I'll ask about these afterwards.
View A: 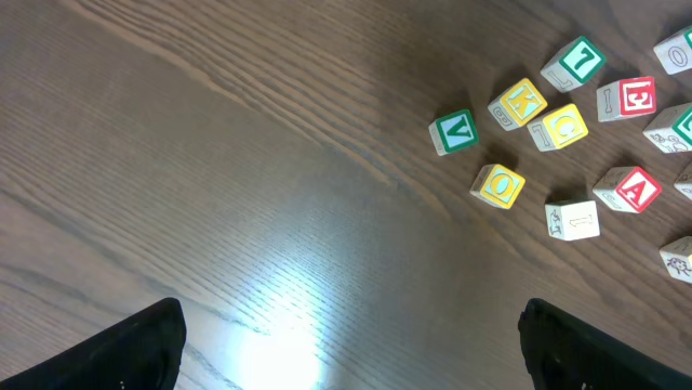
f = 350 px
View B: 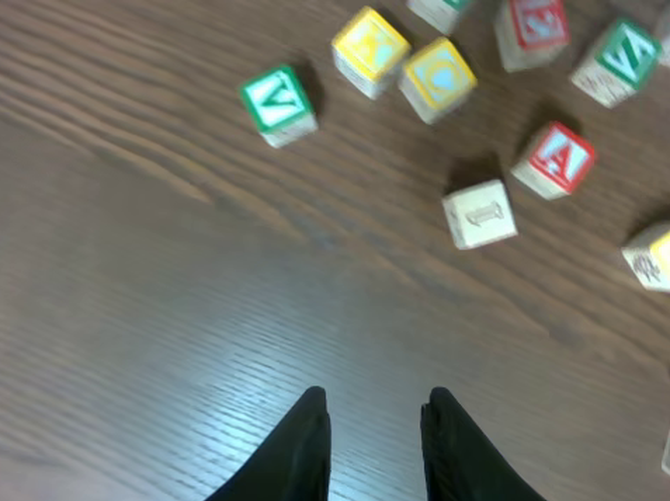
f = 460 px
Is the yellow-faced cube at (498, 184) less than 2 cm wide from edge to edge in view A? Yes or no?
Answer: No.
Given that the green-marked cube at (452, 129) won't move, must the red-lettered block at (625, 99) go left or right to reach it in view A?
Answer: left
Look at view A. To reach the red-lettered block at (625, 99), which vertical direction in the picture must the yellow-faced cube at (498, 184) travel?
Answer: up
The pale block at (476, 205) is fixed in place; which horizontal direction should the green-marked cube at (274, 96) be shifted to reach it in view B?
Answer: right
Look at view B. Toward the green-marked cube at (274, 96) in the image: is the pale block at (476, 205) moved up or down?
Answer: up
